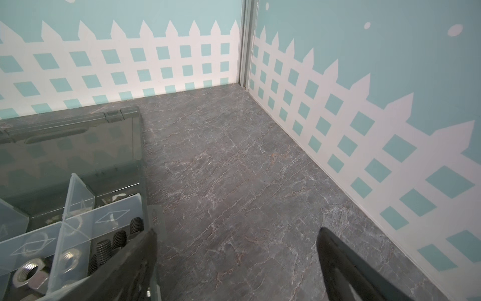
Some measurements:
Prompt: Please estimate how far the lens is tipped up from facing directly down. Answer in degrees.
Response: 45

